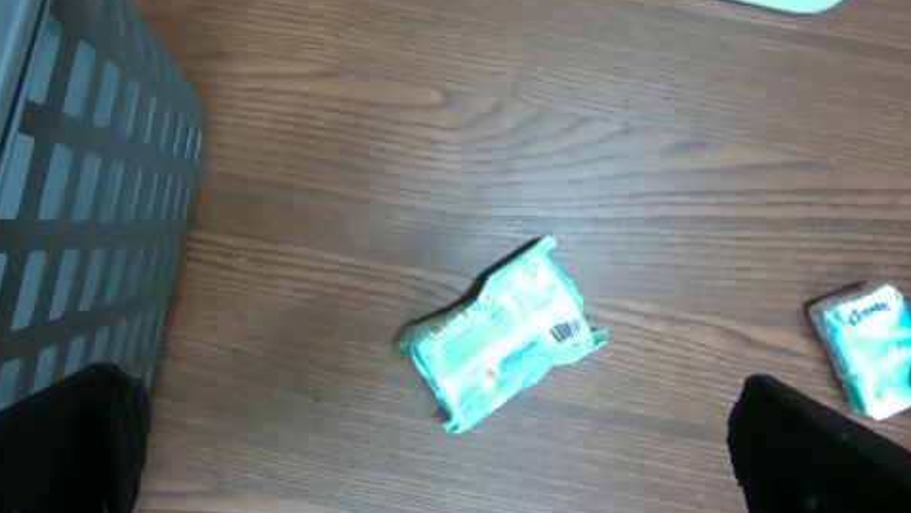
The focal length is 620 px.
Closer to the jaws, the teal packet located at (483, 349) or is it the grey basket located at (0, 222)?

the grey basket

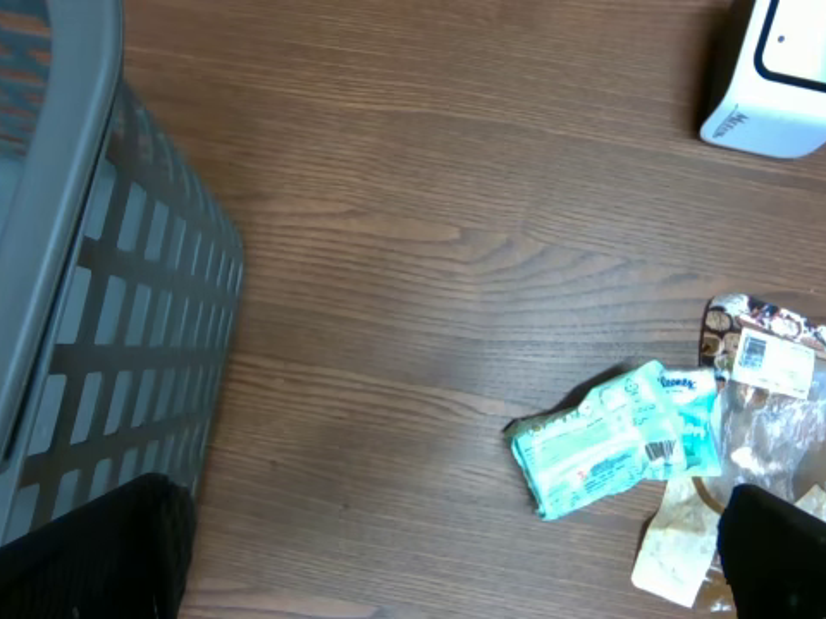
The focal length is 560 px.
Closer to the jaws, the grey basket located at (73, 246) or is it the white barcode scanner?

the grey basket

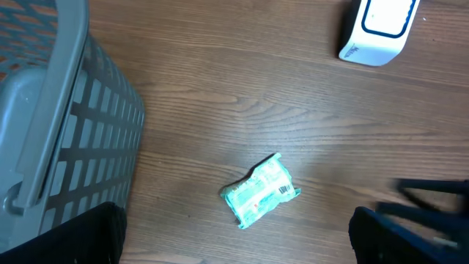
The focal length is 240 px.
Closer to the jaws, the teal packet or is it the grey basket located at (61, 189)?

the grey basket

